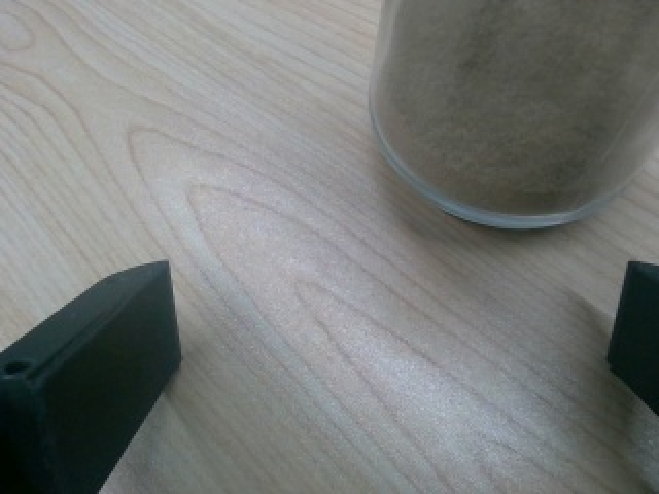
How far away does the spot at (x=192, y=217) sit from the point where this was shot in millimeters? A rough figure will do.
90 mm.
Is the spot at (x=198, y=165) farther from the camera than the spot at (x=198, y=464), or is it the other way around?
The spot at (x=198, y=165).
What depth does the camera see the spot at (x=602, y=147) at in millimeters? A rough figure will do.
62 mm.
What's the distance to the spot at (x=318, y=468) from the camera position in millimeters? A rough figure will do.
69 mm.
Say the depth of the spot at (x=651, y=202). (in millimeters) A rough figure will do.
86 mm.
